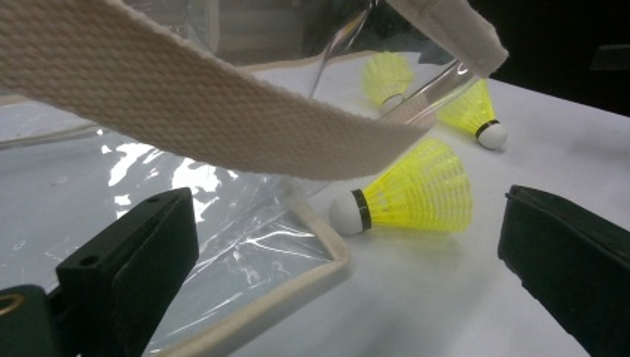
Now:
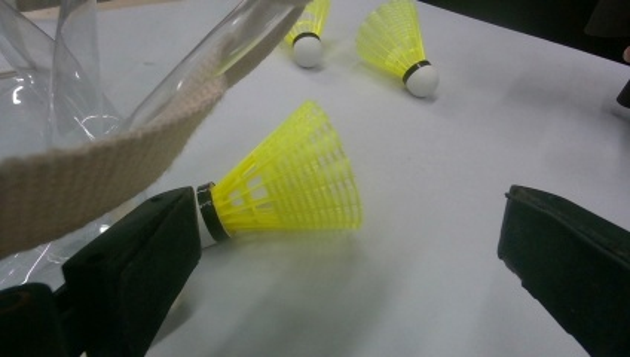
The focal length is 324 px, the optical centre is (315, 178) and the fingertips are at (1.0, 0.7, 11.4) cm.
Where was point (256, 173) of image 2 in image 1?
[396, 182]
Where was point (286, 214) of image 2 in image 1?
[416, 212]
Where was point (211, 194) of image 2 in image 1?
[364, 194]
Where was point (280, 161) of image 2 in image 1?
[415, 174]
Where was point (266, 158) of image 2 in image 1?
[403, 173]
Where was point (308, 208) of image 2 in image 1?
[433, 208]
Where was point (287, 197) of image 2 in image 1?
[419, 198]
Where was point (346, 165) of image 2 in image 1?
[465, 178]
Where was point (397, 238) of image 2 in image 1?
[489, 245]
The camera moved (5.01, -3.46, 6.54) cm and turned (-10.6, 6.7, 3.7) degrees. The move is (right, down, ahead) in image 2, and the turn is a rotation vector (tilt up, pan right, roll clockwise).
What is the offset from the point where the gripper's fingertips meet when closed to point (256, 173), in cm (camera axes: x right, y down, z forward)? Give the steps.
In image 1: (396, 182)
Lens distortion: small
Corrected for the turn = (396, 182) rotated by (10.6, -6.7, -3.7) degrees = (356, 118)
Shift in x = 356 − 256 = 100 px
Pixels from centre = 356 − 315 = 41 px
Depth = (focal length × move right − pixels from centre × move ahead) ÷ shift = (324 × 5.01 − 41 × 6.54) ÷ 100 = (1623.24 − 268.14) ÷ 100 = 1355.1 ÷ 100 = 13.6 cm
Right of the camera = (x − centre x) × depth ÷ focal length = (256 − 315) × 13.6 ÷ 324 = -2.5 cm
Down from the camera = (y − centre y) × depth ÷ focal length = (173 − 178) × 13.6 ÷ 324 = -0.2 cm
Offset = (right, down, depth) − fingertips = (-2.5, -0.2, 13.6) − (1.0, 0.7, 11.4) = (-3.5, -0.9, 2.2) cm
Is that point where the fingertips would close? no
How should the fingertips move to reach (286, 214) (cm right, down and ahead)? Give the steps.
In image 1: (416, 212)
Lens distortion: small
Corrected for the turn = (416, 212) rotated by (10.6, -6.7, -3.7) degrees = (376, 147)
Shift in x = 376 − 286 = 90 px
Pixels from centre = 376 − 315 = 61 px
Depth = (focal length × move right − pixels from centre × move ahead) ÷ shift = (324 × 5.01 − 61 × 6.54) ÷ 90 = (1623.24 − 398.94) ÷ 90 = 1224.3 ÷ 90 = 13.6 cm
Right of the camera = (x − centre x) × depth ÷ focal length = (286 − 315) × 13.6 ÷ 324 = -1.2 cm
Down from the camera = (y − centre y) × depth ÷ focal length = (214 − 178) × 13.6 ÷ 324 = 1.5 cm
Offset = (right, down, depth) − fingertips = (-1.2, 1.5, 13.6) − (1.0, 0.7, 11.4) = (-2.2, 0.8, 2.2) cm
Is that point where the fingertips would close? no
